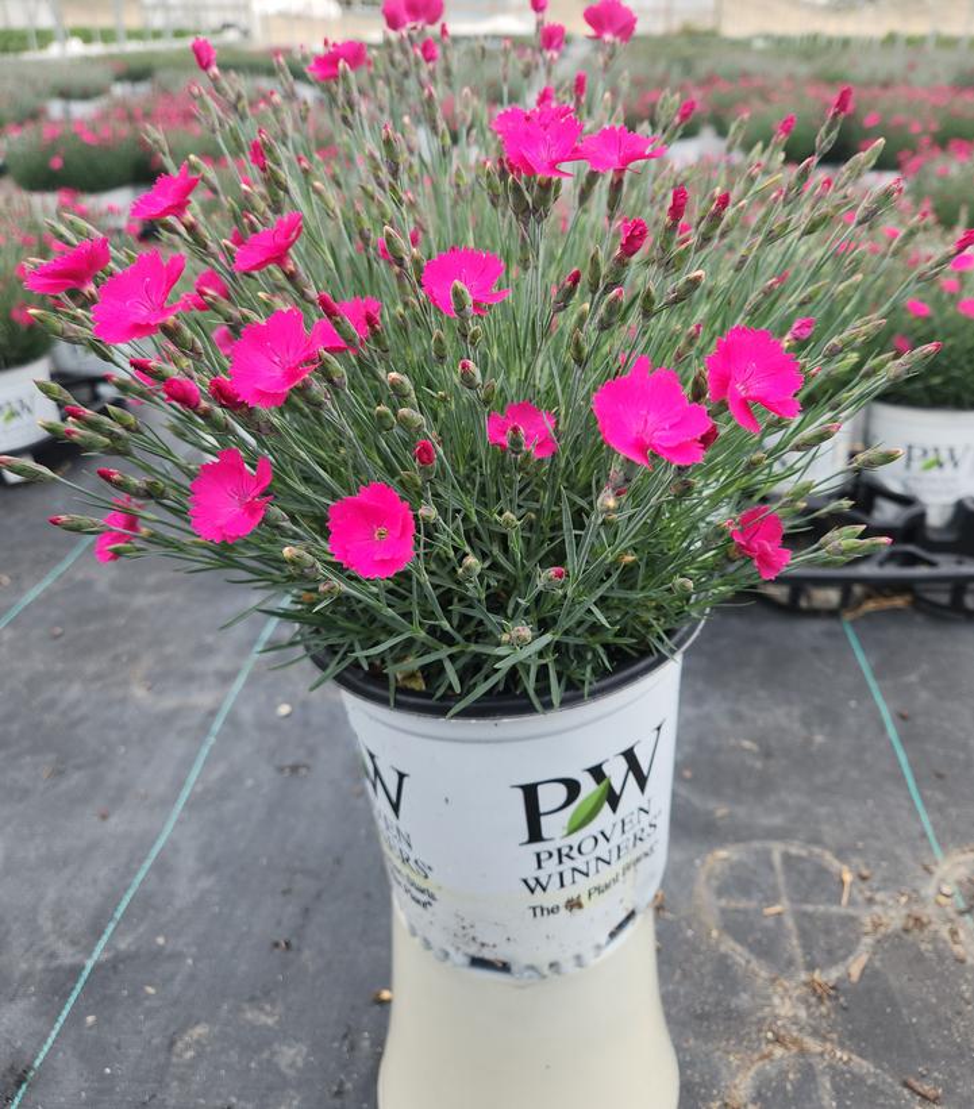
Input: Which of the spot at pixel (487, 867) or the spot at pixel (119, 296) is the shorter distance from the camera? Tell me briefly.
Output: Closer: the spot at pixel (119, 296)
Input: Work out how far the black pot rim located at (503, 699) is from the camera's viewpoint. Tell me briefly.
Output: I'd estimate 0.506 meters.
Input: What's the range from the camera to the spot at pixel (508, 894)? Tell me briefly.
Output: It's about 0.553 meters away.
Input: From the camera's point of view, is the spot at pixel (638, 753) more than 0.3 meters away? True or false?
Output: true
